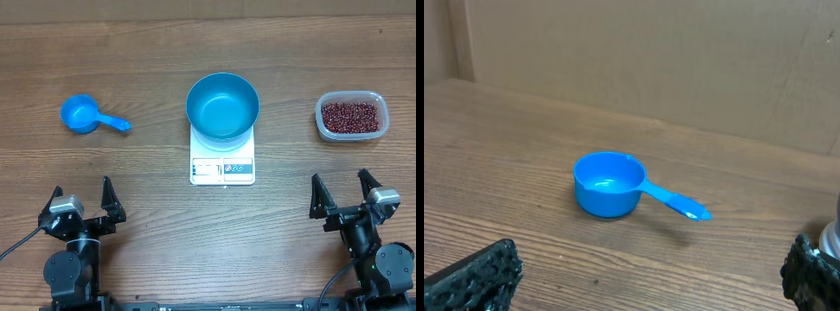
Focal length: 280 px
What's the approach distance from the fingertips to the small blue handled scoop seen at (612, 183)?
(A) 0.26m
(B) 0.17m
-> (A)
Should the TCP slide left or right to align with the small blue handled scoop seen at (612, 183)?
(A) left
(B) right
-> (A)
